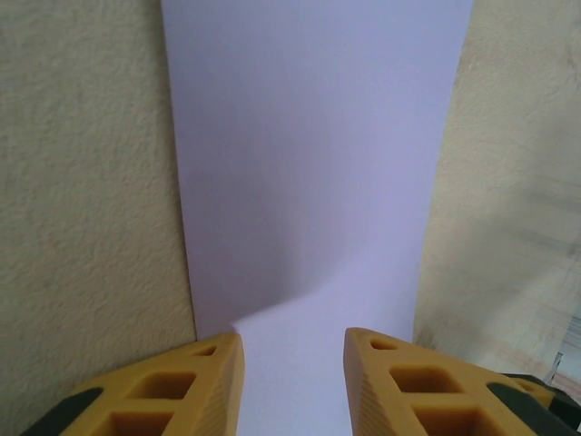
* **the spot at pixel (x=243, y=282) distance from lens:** 9 centimeters
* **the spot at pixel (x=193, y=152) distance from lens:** 7 centimeters
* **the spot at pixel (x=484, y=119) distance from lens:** 15 centimeters
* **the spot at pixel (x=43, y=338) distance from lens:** 6 centimeters
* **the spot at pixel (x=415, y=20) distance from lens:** 10 centimeters
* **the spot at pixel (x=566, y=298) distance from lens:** 44 centimeters
